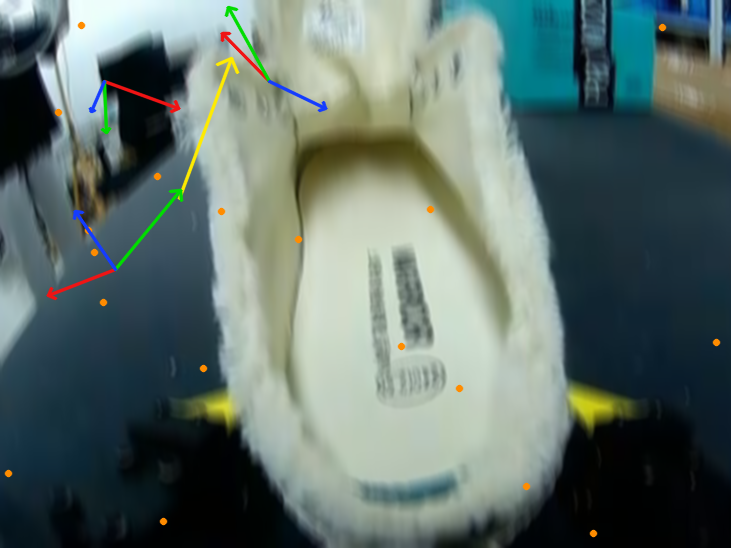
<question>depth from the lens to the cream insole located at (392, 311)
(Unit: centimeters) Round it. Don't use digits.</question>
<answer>Eleven centimetres</answer>
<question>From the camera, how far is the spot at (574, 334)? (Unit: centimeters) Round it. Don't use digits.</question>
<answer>Twelve centimetres</answer>
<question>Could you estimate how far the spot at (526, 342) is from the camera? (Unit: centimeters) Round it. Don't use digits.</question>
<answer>Six centimetres</answer>
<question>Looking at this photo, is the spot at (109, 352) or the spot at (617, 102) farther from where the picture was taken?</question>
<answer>The spot at (617, 102)</answer>
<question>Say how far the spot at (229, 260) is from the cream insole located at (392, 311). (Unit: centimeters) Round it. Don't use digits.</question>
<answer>Five centimetres</answer>
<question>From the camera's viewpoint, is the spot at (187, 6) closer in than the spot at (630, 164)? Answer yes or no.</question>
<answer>No</answer>
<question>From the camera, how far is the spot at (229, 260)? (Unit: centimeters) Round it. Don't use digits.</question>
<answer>Eight centimetres</answer>
